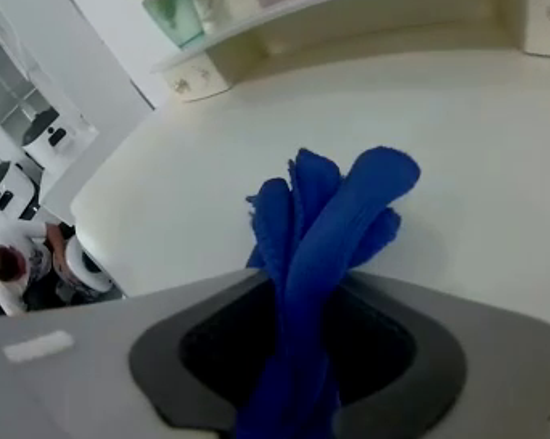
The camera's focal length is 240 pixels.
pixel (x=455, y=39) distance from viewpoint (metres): 0.16
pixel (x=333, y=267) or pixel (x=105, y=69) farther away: pixel (x=105, y=69)
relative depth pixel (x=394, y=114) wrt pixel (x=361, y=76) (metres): -0.04
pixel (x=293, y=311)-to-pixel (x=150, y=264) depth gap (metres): 0.12
